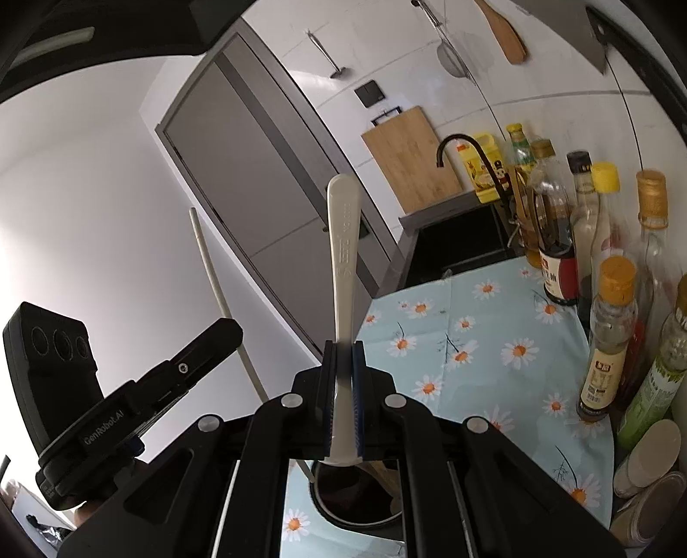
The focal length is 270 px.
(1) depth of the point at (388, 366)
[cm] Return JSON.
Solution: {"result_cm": 47.5}
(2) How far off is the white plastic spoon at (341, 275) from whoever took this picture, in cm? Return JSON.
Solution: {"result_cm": 12.1}
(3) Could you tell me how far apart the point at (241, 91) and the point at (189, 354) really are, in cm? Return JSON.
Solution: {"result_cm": 131.7}
